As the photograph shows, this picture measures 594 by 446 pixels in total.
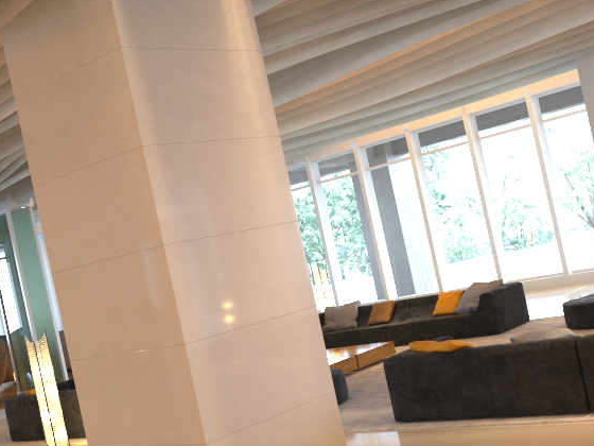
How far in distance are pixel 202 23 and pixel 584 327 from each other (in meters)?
6.64

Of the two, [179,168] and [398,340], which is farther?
[398,340]

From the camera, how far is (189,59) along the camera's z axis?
628 cm

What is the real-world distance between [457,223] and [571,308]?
7.29m

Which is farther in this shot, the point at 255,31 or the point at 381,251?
the point at 381,251

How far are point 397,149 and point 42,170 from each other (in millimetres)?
13105

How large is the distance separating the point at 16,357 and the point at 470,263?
8.57 m

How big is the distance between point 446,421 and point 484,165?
1063 centimetres

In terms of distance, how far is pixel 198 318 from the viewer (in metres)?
5.95

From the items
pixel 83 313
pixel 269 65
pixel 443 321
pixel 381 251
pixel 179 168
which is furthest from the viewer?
pixel 381 251

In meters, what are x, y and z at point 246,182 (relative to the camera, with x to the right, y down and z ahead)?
(-0.34, -0.28, 6.46)

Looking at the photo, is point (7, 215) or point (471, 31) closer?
point (471, 31)

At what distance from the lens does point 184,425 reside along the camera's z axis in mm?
5931

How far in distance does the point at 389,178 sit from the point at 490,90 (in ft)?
13.9

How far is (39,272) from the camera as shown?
1661cm

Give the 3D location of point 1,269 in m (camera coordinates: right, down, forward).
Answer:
(-5.14, 0.81, 16.73)

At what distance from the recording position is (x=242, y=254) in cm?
632

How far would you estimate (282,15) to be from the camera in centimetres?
826

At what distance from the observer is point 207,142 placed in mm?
6266

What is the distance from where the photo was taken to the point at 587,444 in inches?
242

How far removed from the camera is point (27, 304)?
1621 cm

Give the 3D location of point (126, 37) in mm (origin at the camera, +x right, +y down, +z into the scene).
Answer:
(-1056, -1152, 5930)

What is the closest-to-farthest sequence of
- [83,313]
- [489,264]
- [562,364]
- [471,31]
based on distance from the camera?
[83,313] → [562,364] → [471,31] → [489,264]
